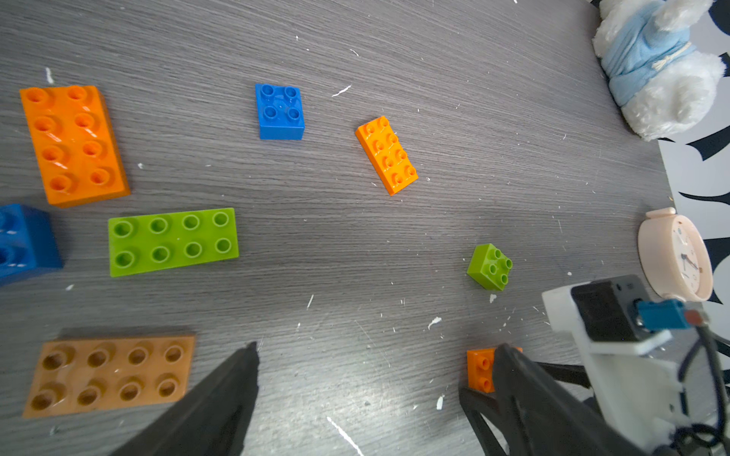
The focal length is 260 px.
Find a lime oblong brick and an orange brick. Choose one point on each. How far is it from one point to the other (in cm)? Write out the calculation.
Lime oblong brick: at (176, 239), depth ~ 15.4 cm
Orange brick: at (378, 140), depth ~ 22.9 cm
Offset in the image plane ~ 14.8 cm
Depth offset = 22.9 - 15.4 = 7.5 cm
Total distance = sqrt(offset in the image plane**2 + depth offset**2) = sqrt(14.8**2 + 7.5**2) = 16.6 cm
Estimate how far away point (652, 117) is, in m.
0.427
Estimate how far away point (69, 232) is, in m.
0.143
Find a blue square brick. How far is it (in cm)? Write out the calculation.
Position in the image: (277, 100)
Edge pixels: (258, 113), (302, 109)
Span in pixels = sqrt((302 - 258)**2 + (113 - 109)**2) = 44 px
Real span ~ 3.0 cm
Depth = focal length * real span / span in pixels = 260 * 3.0 / 44 = 17.7 cm
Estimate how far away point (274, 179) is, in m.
0.194
